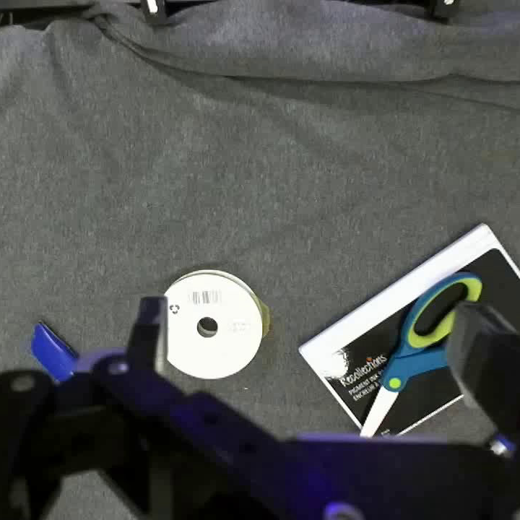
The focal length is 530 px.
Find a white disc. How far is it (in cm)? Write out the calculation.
Pixel: (223, 346)
Edges: (216, 270), (217, 378)
Size in the image = √((217 - 216)² + (378 - 270)²) = 108 px
True size ≈ 10.4 cm
Depth = focal length · true size / size in the image = 530 · 10.4 / 108 = 51.0 cm
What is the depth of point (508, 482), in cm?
7.6
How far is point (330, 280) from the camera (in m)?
0.484
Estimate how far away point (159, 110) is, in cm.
46.3
